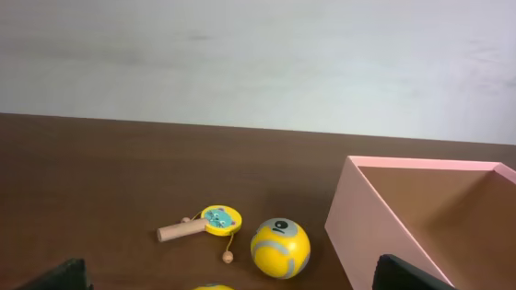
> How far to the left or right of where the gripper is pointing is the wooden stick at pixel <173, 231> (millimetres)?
66 millimetres to the left, more or less.
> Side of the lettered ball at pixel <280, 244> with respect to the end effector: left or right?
Confirmed: right.
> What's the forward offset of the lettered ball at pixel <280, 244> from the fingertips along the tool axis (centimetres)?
Looks like 14.3 centimetres.
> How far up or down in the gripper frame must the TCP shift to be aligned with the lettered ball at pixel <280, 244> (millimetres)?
The gripper should go 112 millimetres down.
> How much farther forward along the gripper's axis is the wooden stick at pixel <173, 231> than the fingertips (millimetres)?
191 millimetres more.
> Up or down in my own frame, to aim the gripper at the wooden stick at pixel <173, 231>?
It's down in the gripper's frame.
